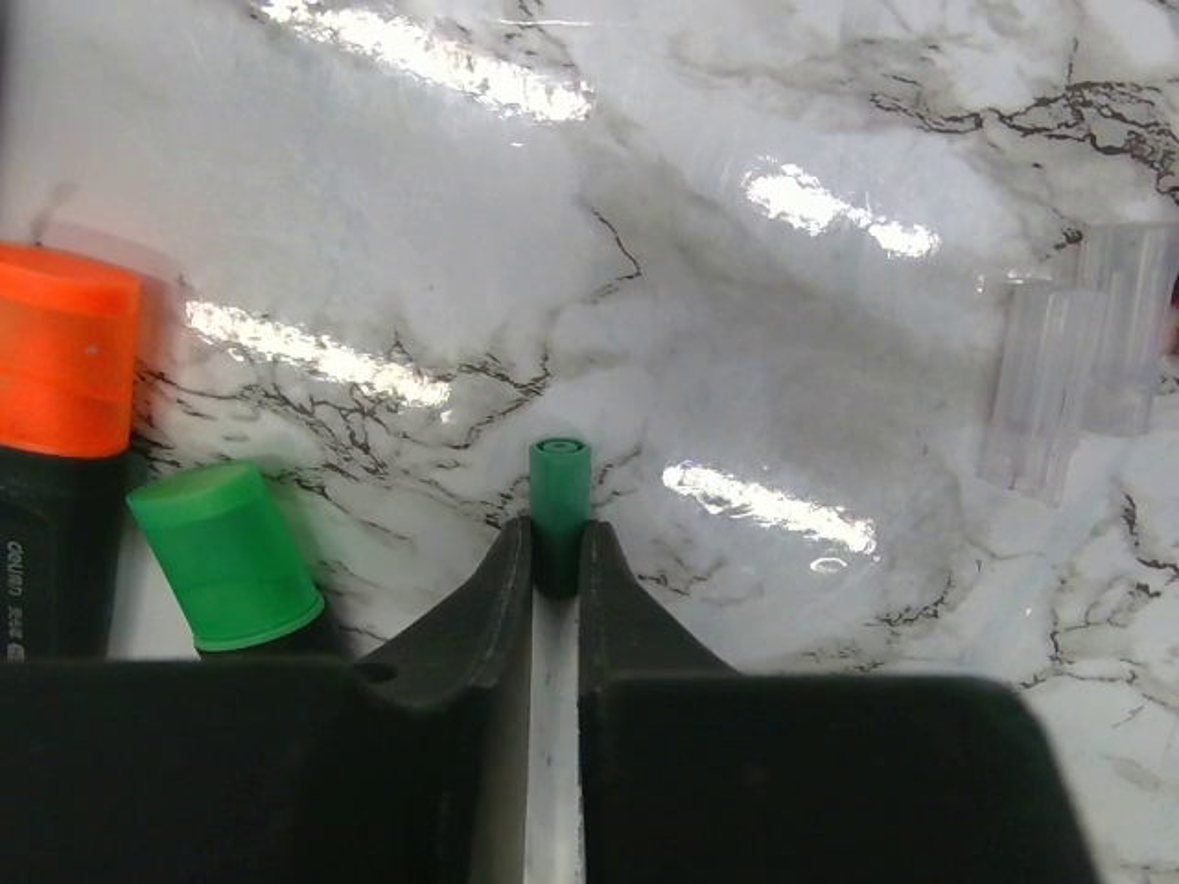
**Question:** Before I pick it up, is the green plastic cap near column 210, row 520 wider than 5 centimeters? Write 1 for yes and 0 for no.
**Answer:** 0

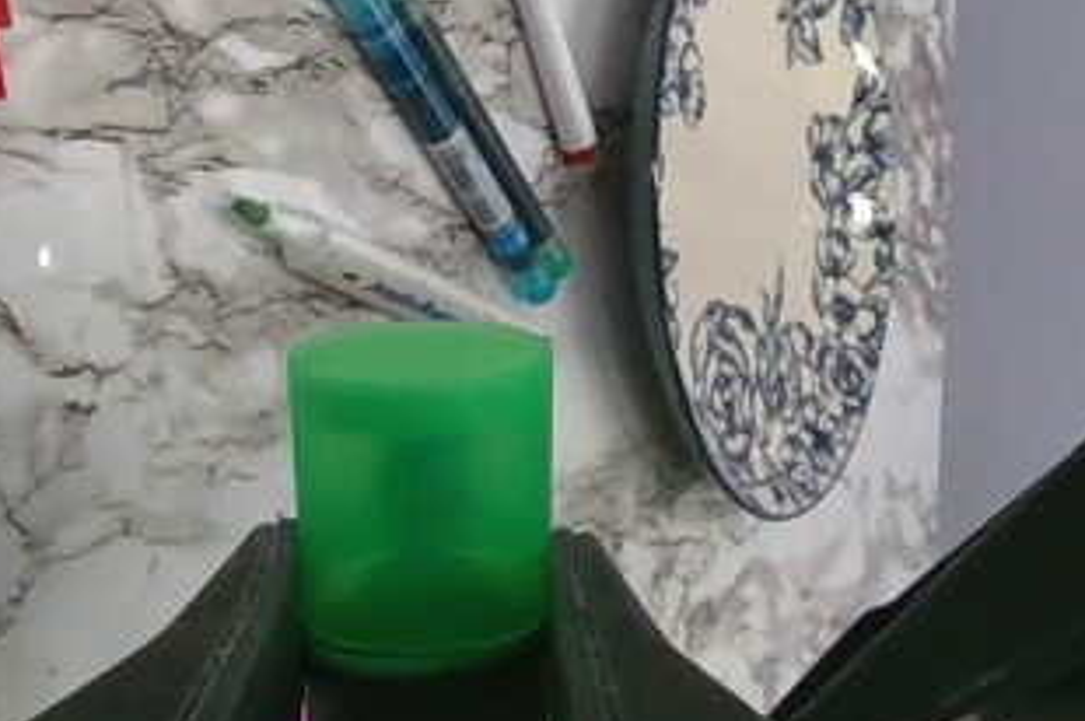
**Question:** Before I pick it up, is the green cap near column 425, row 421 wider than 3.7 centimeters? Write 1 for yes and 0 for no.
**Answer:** 0

